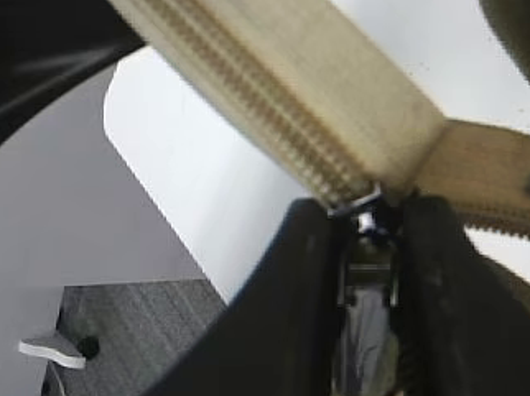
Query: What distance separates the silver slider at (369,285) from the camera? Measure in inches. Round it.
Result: 4 in
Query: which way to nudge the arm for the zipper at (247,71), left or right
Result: left
